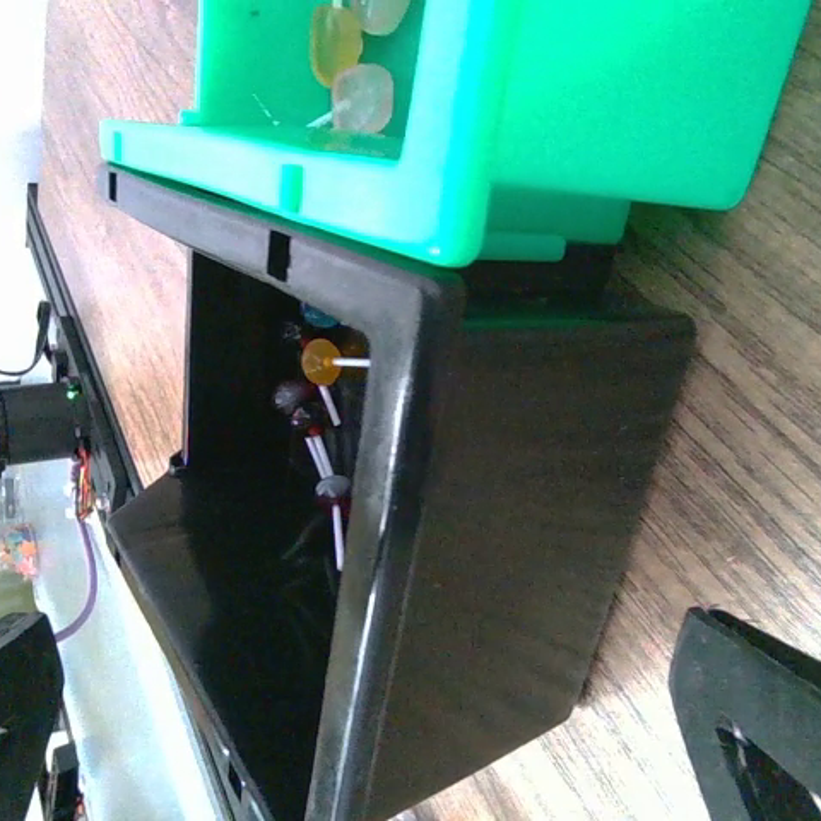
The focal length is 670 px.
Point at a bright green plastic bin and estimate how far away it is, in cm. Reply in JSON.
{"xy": [546, 112], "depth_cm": 8.5}
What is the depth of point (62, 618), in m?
0.787
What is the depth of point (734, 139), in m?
0.109
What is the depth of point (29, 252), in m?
0.752
